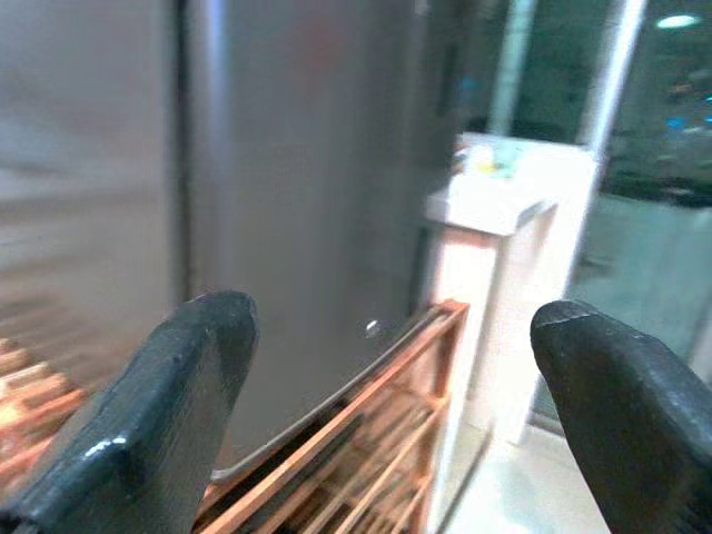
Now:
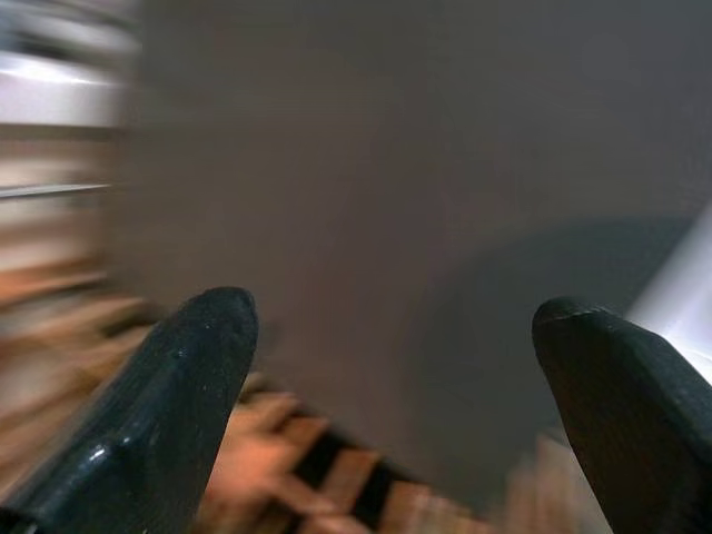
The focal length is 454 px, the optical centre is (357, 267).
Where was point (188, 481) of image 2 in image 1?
on the gripper
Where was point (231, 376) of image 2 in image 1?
on the gripper
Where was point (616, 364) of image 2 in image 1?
on the gripper
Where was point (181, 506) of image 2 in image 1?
on the gripper
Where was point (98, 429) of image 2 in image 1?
on the gripper
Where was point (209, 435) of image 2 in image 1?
on the gripper
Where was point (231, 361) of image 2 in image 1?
on the gripper
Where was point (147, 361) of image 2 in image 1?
on the gripper
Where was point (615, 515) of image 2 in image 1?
on the gripper
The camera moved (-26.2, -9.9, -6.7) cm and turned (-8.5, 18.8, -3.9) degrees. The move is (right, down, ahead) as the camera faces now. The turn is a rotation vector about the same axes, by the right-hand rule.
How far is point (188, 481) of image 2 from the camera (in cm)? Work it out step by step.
Same point in image 1: it moves with the camera, so can't triangulate
Depth by eye ≈ 6.9 cm
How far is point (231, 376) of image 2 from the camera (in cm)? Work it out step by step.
Same point in image 1: it moves with the camera, so can't triangulate
Depth by eye ≈ 8.8 cm
